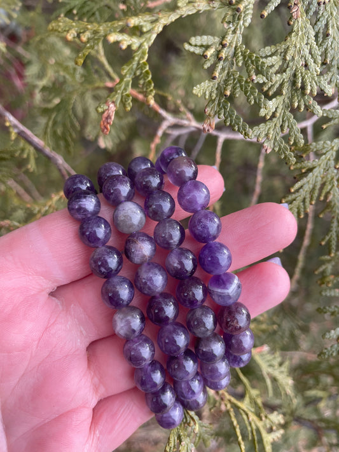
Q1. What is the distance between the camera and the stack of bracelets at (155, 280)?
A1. 15.3 centimetres from the camera.

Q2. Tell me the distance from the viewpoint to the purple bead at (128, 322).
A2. 15.4 centimetres, roughly.

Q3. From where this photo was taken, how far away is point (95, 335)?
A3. Point (95, 335) sits about 16.9 centimetres away.

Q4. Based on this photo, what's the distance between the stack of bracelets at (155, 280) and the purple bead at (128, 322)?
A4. approx 1.5 centimetres

